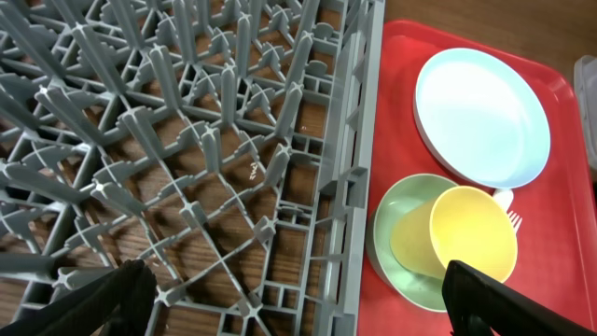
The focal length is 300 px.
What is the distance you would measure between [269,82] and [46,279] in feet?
0.822

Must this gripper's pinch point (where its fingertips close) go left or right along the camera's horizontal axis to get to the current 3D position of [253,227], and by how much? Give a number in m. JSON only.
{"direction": "left", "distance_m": 0.040}

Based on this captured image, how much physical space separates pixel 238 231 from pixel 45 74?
0.713 ft

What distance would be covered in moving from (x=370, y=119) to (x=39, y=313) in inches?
8.11

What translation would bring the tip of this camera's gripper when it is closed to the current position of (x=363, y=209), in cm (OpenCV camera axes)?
(4.4, -0.7, 10.8)

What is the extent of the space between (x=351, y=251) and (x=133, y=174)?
0.659ft

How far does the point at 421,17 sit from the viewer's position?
0.418 metres

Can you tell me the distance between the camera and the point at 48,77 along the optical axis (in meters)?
0.264

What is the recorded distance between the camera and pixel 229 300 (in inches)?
10.08

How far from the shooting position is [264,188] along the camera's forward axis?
0.288 m

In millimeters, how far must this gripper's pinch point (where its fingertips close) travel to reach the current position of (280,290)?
182

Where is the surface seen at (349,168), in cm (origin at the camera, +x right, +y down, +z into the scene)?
(3.8, -0.1, 23.1)

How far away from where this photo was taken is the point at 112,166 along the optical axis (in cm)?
23.8

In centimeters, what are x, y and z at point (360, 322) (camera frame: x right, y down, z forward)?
(5.6, 14.0, 27.6)

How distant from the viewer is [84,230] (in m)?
0.231

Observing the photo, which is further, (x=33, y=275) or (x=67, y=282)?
(x=33, y=275)

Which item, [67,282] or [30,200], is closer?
[67,282]

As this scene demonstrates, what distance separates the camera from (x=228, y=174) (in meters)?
0.292

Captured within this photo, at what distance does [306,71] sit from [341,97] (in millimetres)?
63

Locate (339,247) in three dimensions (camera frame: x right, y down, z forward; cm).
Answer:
(2.9, 5.8, 22.4)

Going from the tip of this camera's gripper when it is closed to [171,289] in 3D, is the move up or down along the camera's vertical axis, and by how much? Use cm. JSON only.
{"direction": "down", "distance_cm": 6.1}

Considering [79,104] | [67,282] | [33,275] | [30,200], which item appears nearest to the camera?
[67,282]

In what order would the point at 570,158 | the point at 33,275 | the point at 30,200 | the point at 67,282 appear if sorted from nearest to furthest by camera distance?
1. the point at 67,282
2. the point at 33,275
3. the point at 30,200
4. the point at 570,158

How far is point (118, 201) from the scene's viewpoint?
0.203 m

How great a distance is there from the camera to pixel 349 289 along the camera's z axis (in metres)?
0.184

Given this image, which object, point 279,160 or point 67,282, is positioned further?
point 279,160

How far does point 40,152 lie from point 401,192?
31.3 centimetres
